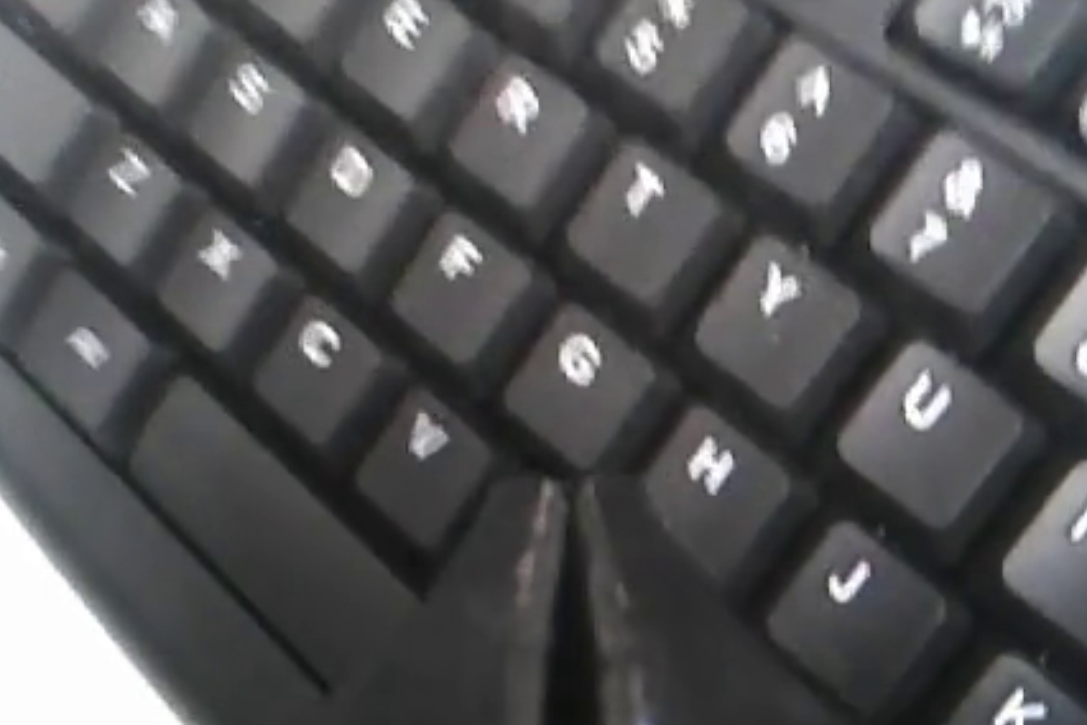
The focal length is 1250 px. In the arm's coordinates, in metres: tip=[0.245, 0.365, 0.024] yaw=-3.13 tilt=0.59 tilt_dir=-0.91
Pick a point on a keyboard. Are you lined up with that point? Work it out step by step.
Keyboard: at (386, 116)
Spot straight below the gripper: (630, 606)
Error right in the picture ≈ -0.032 m
Error up in the picture ≈ 0.057 m
Picture right, in the arm's axes = (cos(yaw), sin(yaw)) = (cos(-3.13), sin(-3.13)) = (-1.000, -0.012)
Picture up, in the arm's axes = (-sin(yaw), cos(yaw)) = (0.012, -1.000)
Move = error right · picture right + error up · picture up = -0.032 · (-1.000, -0.012) + 0.057 · (0.012, -1.000) = (0.033, -0.057) m
Target = tip + move = (0.245, 0.365) + (0.033, -0.057) = (0.278, 0.308) m
Length of the move = √(0.033² + (-0.057)²) = 0.066 m
Lined up (within 0.02 m)? 0.066 ≥ 0.02, so no
